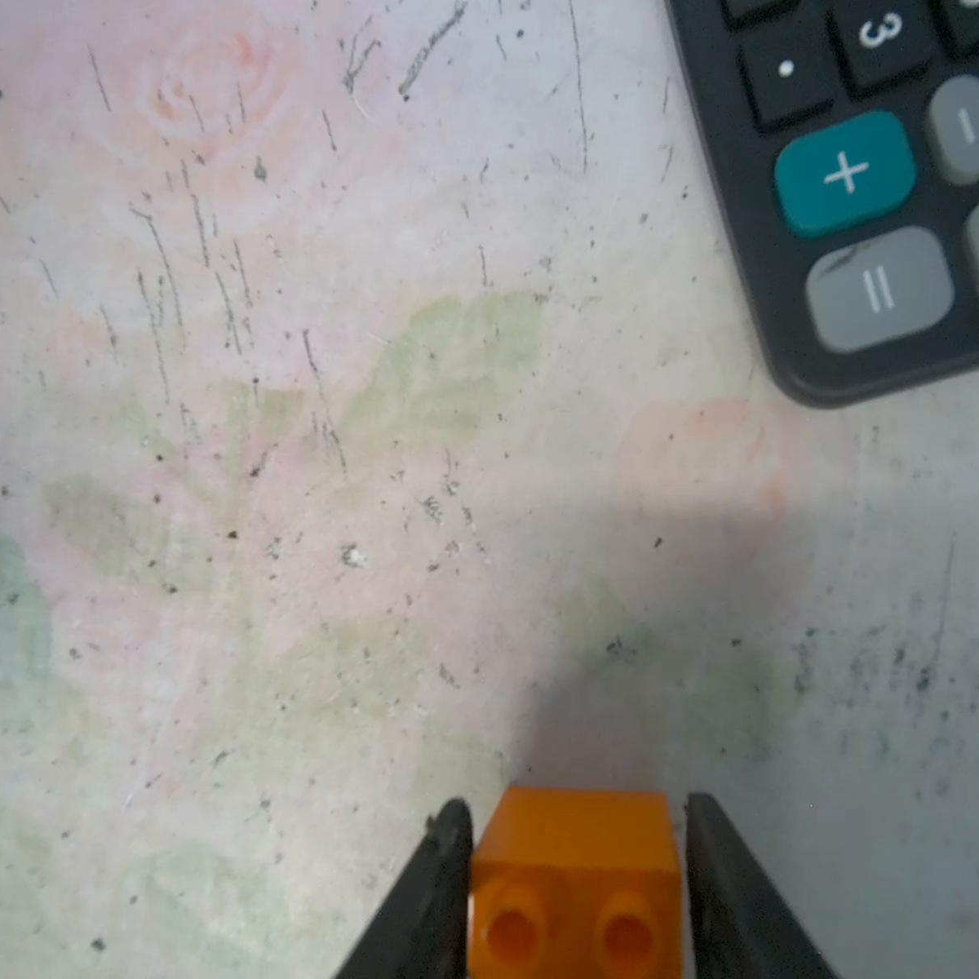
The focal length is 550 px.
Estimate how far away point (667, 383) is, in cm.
11.8
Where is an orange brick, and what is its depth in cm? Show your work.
Position in the image: (577, 874)
Opposite edges: (471, 883), (680, 883)
Size in the image = 680 - 471 = 209 px
Actual size: about 2.8 cm
Depth = focal length * actual size / size in the image = 550 * 2.8 / 209 = 7.4 cm
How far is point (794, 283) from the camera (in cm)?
10.7
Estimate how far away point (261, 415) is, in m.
0.13
